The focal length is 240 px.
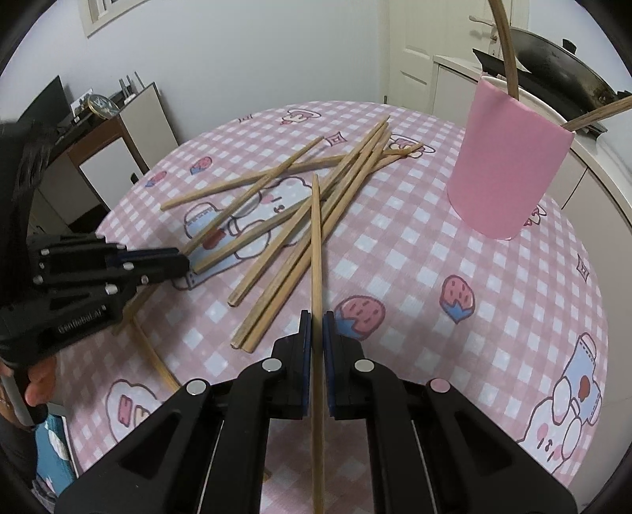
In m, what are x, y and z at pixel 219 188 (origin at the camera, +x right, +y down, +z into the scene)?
(-0.089, -0.064, 0.209)

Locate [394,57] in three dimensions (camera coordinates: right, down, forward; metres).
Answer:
(0.480, -1.201, 1.042)

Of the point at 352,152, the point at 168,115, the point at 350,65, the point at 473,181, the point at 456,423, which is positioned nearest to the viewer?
the point at 456,423

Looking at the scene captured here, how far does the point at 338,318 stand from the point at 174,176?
239 millimetres

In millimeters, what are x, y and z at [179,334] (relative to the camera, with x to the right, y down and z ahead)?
(-89, 50, 137)

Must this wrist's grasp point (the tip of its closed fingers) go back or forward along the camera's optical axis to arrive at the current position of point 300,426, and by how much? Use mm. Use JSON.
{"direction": "back", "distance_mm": 24}

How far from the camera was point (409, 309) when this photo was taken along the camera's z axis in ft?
0.446

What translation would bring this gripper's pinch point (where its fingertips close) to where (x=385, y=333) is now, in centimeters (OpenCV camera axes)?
(3.9, 0.6, 0.0)

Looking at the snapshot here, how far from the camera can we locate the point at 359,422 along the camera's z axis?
10.3 cm

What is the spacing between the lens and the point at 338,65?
117.4 cm

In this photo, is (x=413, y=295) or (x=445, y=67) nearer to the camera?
(x=413, y=295)

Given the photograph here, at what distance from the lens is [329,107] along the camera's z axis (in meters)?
0.301

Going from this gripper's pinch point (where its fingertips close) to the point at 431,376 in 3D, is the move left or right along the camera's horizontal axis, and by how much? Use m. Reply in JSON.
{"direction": "right", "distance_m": 0.064}

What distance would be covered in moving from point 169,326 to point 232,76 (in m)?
1.484

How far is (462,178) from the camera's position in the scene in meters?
0.158

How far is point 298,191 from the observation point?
20.0 centimetres

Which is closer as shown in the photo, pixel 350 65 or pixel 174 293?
pixel 174 293

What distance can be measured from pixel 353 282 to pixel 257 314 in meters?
0.062

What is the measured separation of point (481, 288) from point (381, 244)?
0.078 metres

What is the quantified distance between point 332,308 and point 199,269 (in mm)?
97

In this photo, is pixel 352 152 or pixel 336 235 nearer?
pixel 336 235

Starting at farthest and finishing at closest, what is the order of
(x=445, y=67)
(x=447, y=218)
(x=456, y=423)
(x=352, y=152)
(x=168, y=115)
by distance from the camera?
(x=168, y=115) > (x=445, y=67) > (x=352, y=152) > (x=447, y=218) > (x=456, y=423)

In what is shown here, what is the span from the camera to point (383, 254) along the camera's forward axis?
0.159 metres

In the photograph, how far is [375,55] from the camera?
1149 mm

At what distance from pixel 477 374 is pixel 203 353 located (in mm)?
165

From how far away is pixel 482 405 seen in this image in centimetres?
9.6

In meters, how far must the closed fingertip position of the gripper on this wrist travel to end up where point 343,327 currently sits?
0.016
